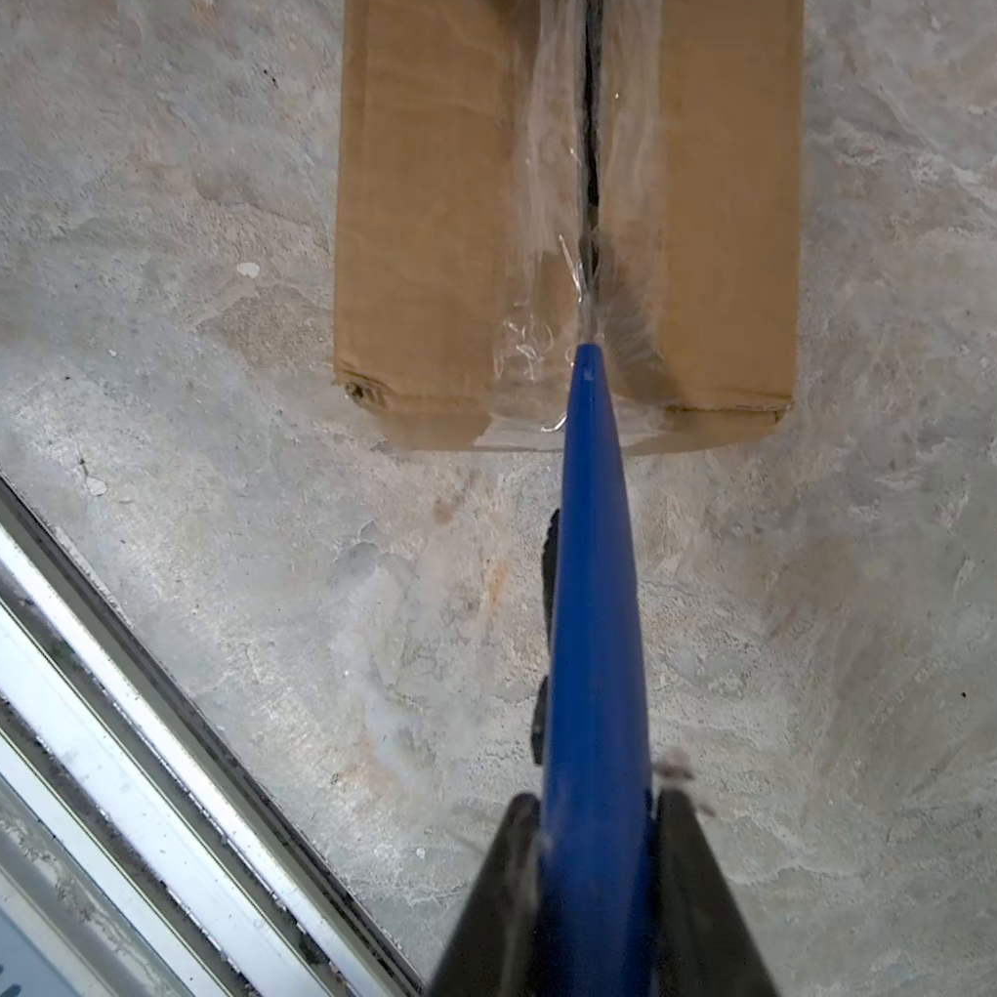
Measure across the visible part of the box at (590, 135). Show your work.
Physical span ≈ 12.7 cm
Edges: (342, 129), (800, 141)
Span in the image = √((800 − 342)² + (141 − 129)²) = 458 px
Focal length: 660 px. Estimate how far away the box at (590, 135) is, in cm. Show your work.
Distance = focal length × physical span / span in the image = 660 × 12.7 / 458 = 18.3 cm
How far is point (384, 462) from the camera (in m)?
0.316
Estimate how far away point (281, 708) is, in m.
0.304
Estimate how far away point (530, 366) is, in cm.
17.2
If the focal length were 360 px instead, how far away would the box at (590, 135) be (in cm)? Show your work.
Distance = focal length × physical span / span in the image = 360 × 12.7 / 458 = 10.0 cm
